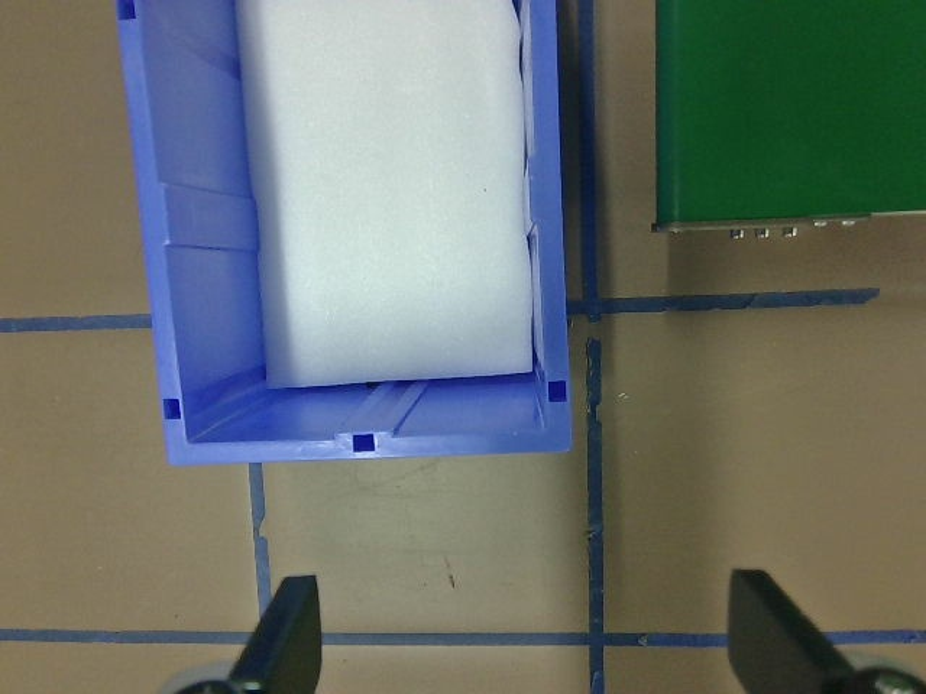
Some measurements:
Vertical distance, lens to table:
45.0 cm
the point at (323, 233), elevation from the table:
3.5 cm
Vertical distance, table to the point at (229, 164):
5.9 cm
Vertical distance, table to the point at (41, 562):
0.0 cm
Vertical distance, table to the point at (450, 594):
0.0 cm
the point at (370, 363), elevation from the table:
3.7 cm
